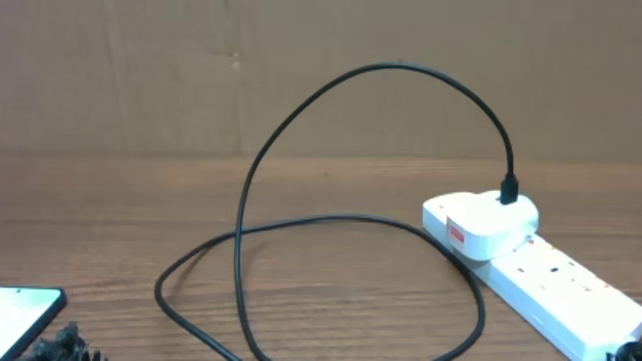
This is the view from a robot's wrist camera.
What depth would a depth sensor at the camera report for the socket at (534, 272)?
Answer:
0.368 m
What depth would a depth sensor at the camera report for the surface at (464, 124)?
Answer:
0.606 m
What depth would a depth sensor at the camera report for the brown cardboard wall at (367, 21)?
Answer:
0.567 m
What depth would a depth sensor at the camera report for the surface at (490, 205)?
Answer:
0.401 m
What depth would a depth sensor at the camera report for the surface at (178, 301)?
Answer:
0.402 m
